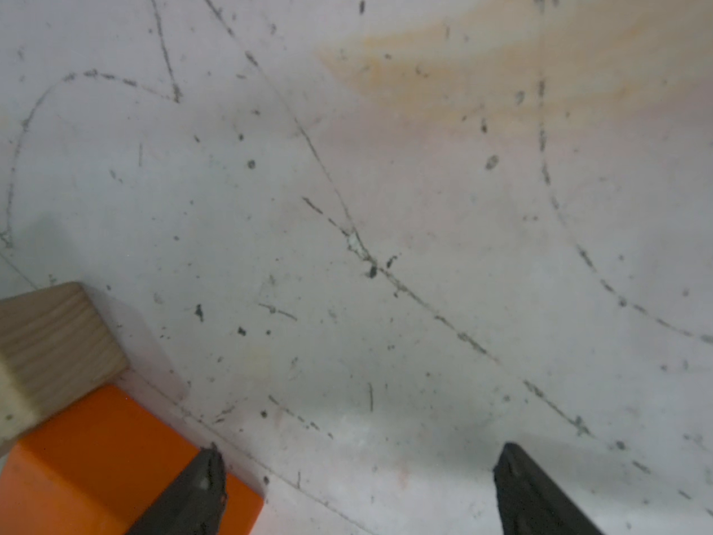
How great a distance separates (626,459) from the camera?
98 millimetres

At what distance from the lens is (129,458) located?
102 millimetres

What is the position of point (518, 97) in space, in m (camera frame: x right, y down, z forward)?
(0.038, -0.037, 0.088)

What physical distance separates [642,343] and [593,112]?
53 mm

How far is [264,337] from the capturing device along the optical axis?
10.9 cm

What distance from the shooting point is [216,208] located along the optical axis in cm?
10.4

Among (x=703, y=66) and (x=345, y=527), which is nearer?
(x=703, y=66)

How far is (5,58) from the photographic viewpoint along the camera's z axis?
0.107m

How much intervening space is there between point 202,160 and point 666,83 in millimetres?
113

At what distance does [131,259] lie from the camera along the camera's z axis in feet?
0.365

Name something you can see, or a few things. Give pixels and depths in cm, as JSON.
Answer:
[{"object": "orange block", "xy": [82, 478], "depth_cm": 9.2}]

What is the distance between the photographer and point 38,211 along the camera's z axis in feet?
0.373

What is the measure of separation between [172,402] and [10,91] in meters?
0.097

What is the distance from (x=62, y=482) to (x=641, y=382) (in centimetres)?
14.1

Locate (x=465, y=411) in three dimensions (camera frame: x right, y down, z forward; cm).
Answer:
(2.9, 3.6, 10.3)

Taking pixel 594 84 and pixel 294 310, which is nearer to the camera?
pixel 594 84

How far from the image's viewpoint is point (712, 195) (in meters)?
0.085
